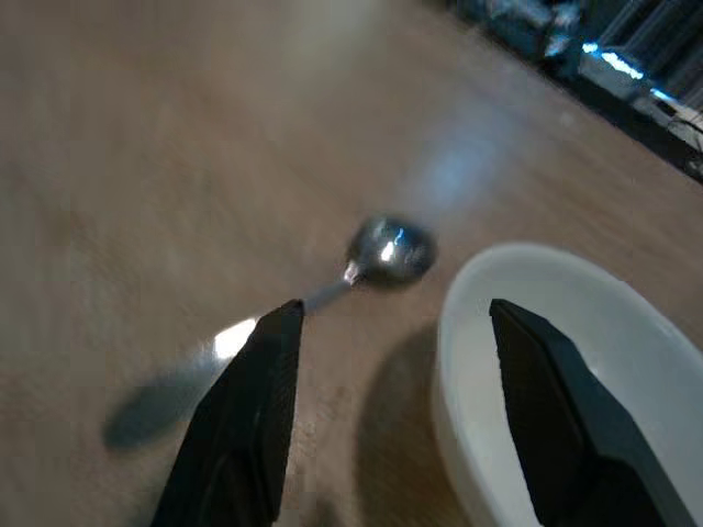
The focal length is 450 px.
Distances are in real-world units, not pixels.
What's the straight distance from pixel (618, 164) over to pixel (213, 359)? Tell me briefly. The distance of pixel (618, 164) from pixel (213, 359) is about 0.483 metres.
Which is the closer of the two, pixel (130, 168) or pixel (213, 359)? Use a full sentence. Comparing pixel (130, 168) with pixel (213, 359), the nearer to the camera is pixel (213, 359).
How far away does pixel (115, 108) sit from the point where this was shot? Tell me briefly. Pixel (115, 108) is at a depth of 0.216 metres.
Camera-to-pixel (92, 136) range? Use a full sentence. From the look of it, pixel (92, 136) is 0.199 metres from the camera.
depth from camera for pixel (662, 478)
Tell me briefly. Pixel (662, 478) lies at roughly 0.065 metres from the camera.
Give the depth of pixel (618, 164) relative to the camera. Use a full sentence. In this image, the depth of pixel (618, 164) is roughly 0.478 metres.
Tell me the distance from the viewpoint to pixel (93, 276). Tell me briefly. The camera sees pixel (93, 276) at a depth of 0.160 metres.
